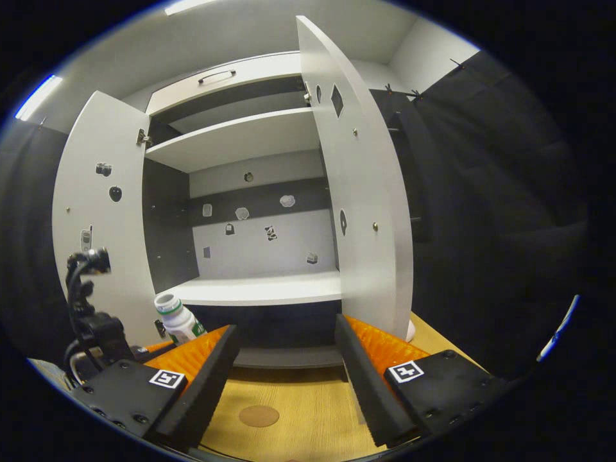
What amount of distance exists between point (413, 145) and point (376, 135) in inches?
38.21

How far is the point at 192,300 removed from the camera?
0.421m

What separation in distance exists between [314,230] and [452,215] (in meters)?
0.719

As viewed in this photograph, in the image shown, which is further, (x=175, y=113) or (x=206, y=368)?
(x=175, y=113)

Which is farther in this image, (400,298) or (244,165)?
(244,165)

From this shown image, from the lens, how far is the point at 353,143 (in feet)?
0.644

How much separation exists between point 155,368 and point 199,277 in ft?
2.466

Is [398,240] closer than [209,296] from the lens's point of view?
Yes

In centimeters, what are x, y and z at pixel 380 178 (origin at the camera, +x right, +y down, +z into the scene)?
(5.9, -4.7, 15.2)

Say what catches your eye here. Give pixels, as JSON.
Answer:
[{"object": "yellow wooden table", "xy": [305, 410]}, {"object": "bottle", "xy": [178, 318]}]

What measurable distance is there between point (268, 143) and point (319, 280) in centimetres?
47.9

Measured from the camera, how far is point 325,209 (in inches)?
29.10

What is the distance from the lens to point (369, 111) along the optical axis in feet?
0.476

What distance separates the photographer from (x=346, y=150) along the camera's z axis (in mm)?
230

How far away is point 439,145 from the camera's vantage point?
84.2 cm

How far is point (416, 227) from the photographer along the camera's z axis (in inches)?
34.39

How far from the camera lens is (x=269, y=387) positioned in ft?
1.468

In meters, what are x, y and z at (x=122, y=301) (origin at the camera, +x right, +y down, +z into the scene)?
(-0.423, 0.189, 0.303)
